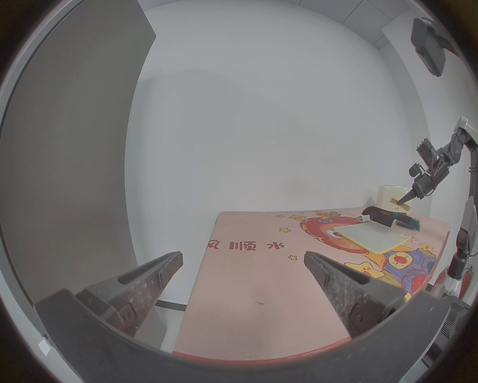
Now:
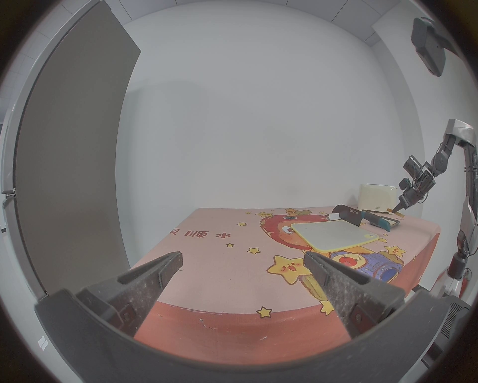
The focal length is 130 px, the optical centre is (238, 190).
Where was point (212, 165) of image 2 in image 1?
[238, 163]
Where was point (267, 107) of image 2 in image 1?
[294, 104]
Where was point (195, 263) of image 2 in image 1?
[272, 288]
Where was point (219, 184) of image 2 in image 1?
[246, 185]
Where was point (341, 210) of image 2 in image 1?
[370, 211]
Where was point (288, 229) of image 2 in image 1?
[333, 233]
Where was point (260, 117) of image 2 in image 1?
[288, 114]
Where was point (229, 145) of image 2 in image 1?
[257, 142]
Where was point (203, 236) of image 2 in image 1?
[253, 248]
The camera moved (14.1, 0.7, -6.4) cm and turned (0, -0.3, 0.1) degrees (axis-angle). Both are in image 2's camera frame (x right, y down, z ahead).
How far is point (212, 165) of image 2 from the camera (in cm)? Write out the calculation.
Match in image 1: (238, 163)
Lens distortion: small
With the camera's turn undone = (238, 163) rotated by (0, 0.3, -0.1) degrees = (239, 163)
Disparity in x = 239 - 212 = 27 px
Pixels from centre = 239 - 238 = 1 px
Depth = (focal length × move right - pixels from centre × move ahead) / disparity = (130 × 14.1 - 1 × (-6.4)) / 27 = (1833 - (-6.4)) / 27 = 1839.4 / 27 = 68.1 cm
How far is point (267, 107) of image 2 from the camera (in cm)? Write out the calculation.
Match in image 1: (294, 104)
Lens distortion: too large to triangulate
Depth by eye ≈ 66.3 cm
